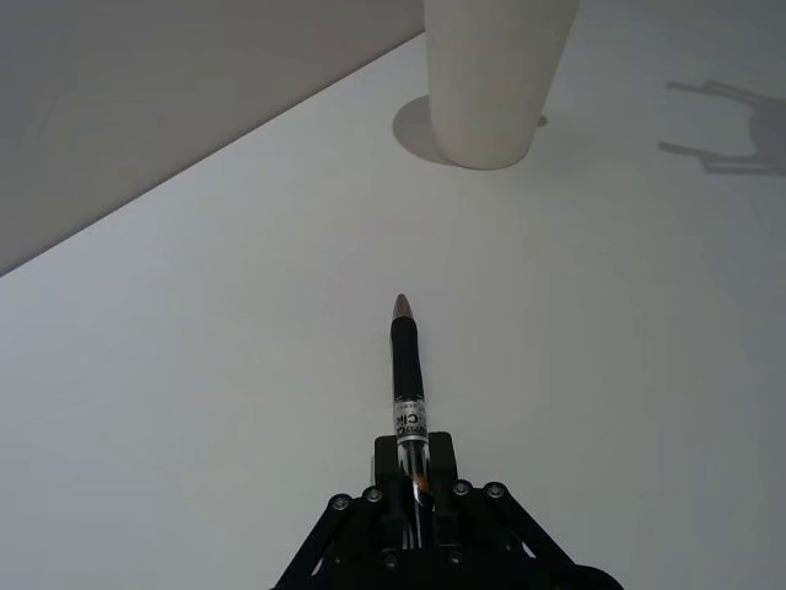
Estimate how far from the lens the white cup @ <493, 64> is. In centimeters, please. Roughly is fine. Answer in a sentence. Judging by eye, the white cup @ <493, 64> is 24 centimetres from the camera.
